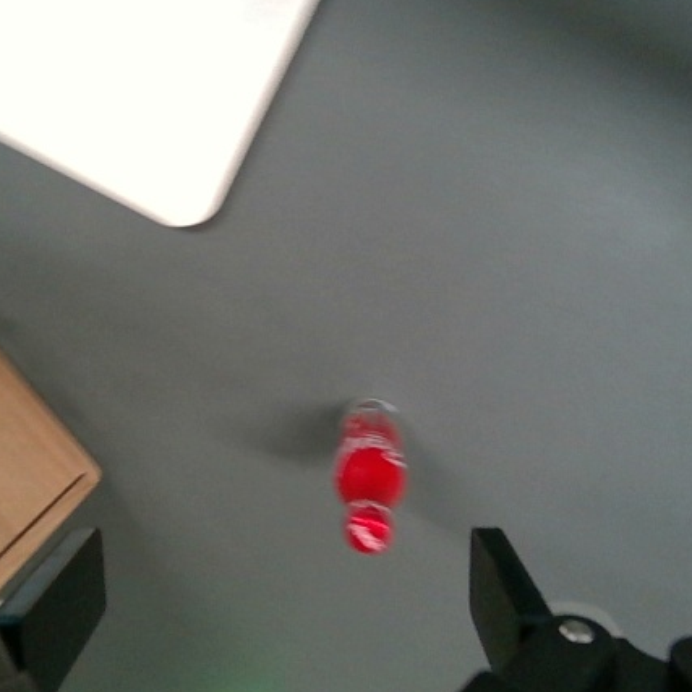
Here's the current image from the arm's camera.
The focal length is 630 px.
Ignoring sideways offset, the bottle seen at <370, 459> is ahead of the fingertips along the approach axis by 29.8 cm.
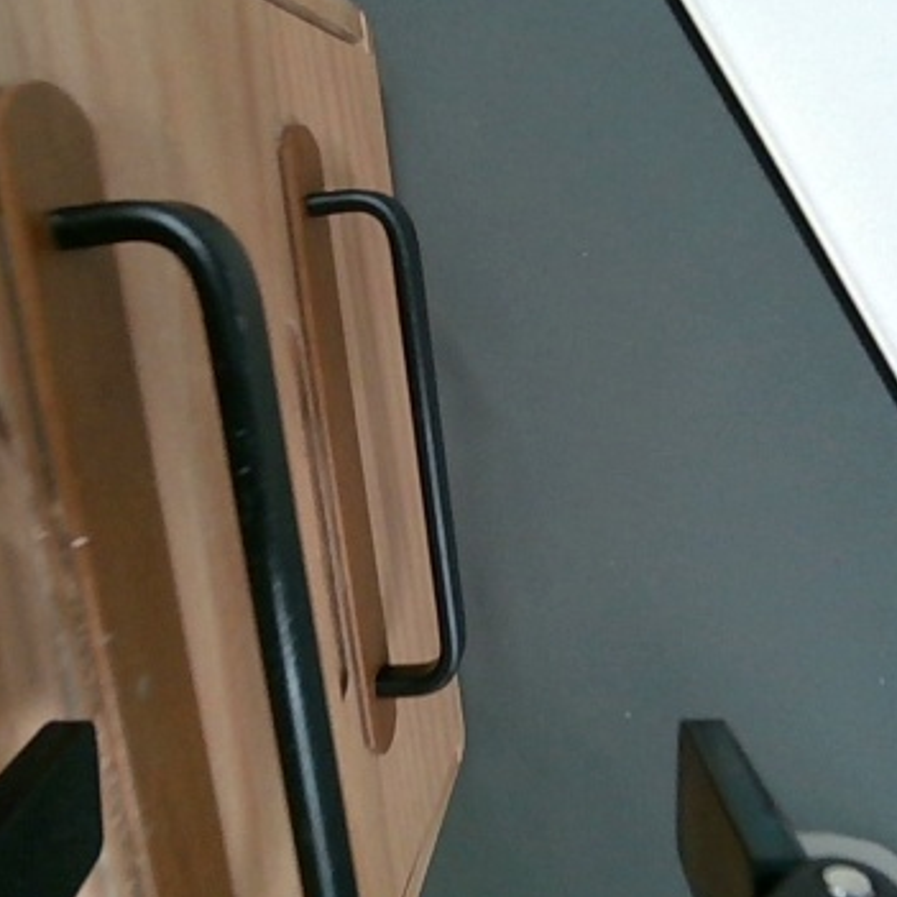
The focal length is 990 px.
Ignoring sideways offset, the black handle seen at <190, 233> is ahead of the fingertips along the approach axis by 1.6 cm.
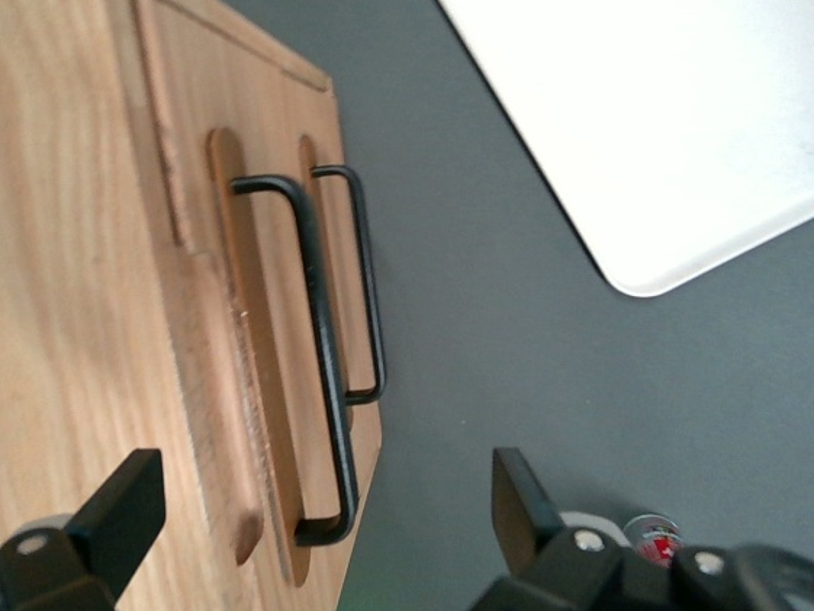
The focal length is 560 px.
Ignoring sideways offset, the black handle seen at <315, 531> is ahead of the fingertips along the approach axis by 9.0 cm.
